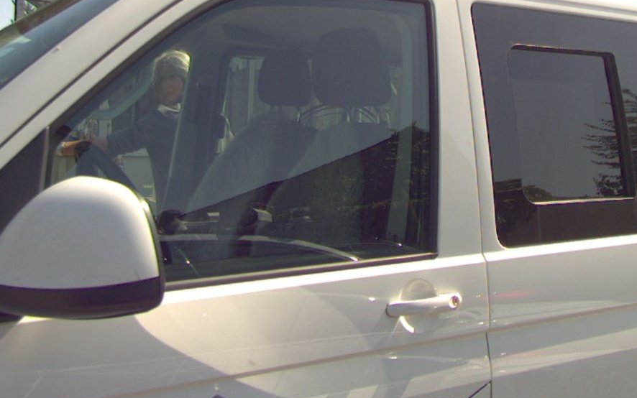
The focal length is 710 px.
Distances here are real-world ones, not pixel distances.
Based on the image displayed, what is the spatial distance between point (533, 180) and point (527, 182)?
49 mm

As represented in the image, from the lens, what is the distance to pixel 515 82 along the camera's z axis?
1.77 meters

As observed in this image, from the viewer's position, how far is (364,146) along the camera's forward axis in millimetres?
1722

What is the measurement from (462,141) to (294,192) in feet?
2.32

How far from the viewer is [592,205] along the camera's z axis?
1.93 meters

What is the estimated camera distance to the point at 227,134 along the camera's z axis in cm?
274

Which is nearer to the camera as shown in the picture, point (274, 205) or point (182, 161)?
point (274, 205)

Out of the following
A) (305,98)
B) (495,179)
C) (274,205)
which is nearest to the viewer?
(305,98)

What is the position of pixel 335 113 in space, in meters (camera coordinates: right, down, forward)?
(0.04, -0.21, 1.77)

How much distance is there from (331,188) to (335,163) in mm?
104

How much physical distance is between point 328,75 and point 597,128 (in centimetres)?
83

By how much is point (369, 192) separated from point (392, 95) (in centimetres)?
23

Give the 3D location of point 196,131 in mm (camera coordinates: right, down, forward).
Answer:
(-512, -275, 2947)

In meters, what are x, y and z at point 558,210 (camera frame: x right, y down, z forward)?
(0.61, 0.03, 1.83)

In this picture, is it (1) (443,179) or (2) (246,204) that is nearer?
(1) (443,179)

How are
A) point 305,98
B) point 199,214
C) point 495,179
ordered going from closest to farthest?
point 305,98 → point 495,179 → point 199,214

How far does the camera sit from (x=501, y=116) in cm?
169

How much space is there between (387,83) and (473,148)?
0.28 metres

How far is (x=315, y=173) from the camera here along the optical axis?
6.38 feet

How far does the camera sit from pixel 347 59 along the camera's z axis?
5.57 feet

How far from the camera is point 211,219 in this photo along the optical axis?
2.75m

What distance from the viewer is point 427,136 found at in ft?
4.88

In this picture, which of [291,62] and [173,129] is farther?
[173,129]
